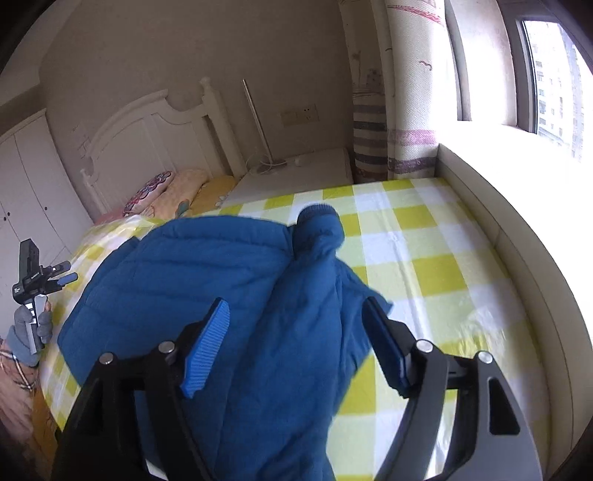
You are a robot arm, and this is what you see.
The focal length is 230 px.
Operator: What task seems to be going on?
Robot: Handling or folding a blue cloth item
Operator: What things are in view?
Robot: Bed, blue cloth, pillows, headboard, nightstand, lamp, curtain, window, wardrobe, grippers
Operator: If you measured from the camera, would the bed at <437, 259> or the white headboard at <148, 126> be closer? Answer in a sentence.
Robot: Of the bed at <437, 259> and the white headboard at <148, 126>, nearest the camera position is the bed.
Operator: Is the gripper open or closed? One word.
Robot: Open
Operator: Taking the surface at <409, 298> as the closer one, how much farther is the white bedside cabinet at <297, 178>? Answer in a sentence.
Robot: The depth of the white bedside cabinet at <297, 178> exceeds that of the surface at <409, 298> by 27 in.
